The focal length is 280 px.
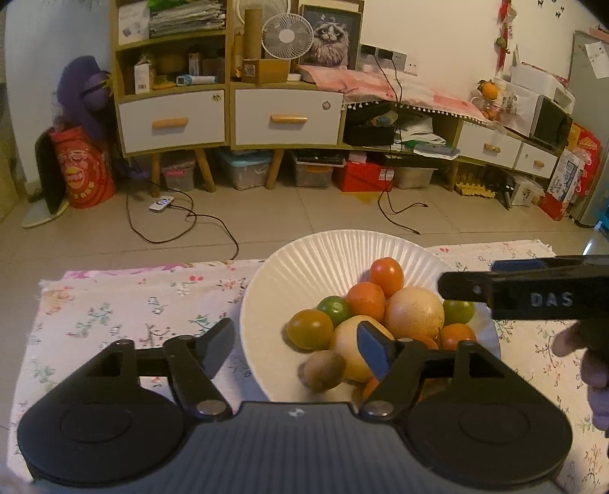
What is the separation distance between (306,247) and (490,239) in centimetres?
105.7

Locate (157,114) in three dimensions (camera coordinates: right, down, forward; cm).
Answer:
(-44.4, -46.9, 74.7)

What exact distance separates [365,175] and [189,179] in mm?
676

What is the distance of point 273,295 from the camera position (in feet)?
0.71

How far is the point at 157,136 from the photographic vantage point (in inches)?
31.35

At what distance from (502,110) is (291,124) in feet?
3.96

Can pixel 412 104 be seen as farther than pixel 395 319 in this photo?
Yes

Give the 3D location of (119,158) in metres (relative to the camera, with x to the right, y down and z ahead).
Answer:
(-0.723, -0.418, 0.947)

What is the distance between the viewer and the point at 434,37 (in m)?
0.89

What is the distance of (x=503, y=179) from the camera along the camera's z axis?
3.929 feet

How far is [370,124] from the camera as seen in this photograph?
0.90 metres

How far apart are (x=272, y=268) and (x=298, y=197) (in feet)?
2.76

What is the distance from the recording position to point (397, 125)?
3.119ft

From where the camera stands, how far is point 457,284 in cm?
14.5

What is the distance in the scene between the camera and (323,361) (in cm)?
16.4

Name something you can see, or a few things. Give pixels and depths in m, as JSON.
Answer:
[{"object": "white paper plate", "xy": [324, 258], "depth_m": 0.257}]

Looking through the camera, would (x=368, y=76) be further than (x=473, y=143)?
No

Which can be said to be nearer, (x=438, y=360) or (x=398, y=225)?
(x=438, y=360)
